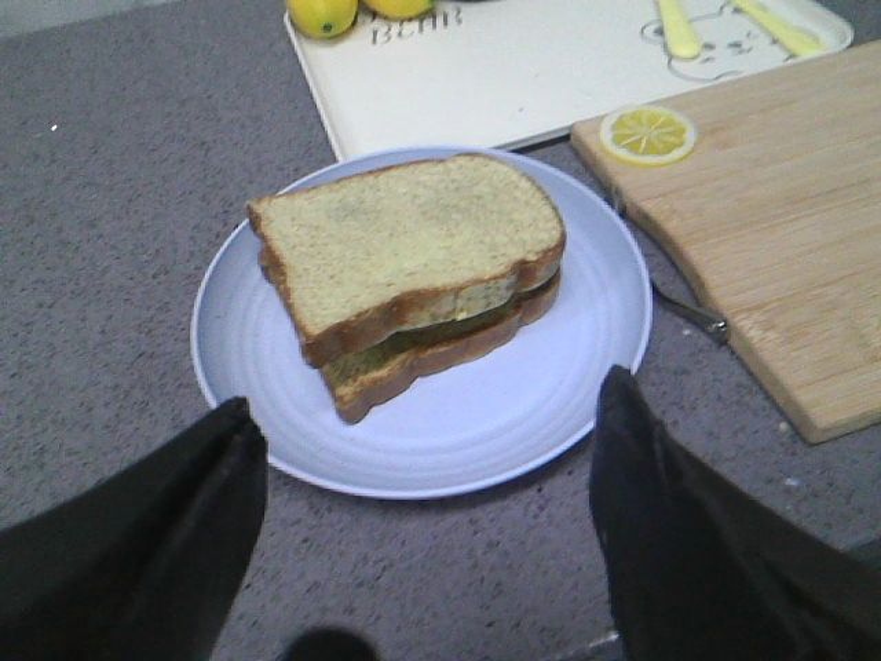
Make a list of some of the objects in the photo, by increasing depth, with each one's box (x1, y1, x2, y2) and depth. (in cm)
sandwich: [248, 154, 566, 423], 29.7 cm
wooden cutting board: [571, 41, 881, 442], 36.1 cm
lemon slice: [599, 105, 697, 165], 41.1 cm
yellow plastic utensil: [732, 0, 826, 56], 48.0 cm
yellow plastic utensil: [657, 0, 703, 59], 49.4 cm
white tray: [284, 0, 853, 160], 50.2 cm

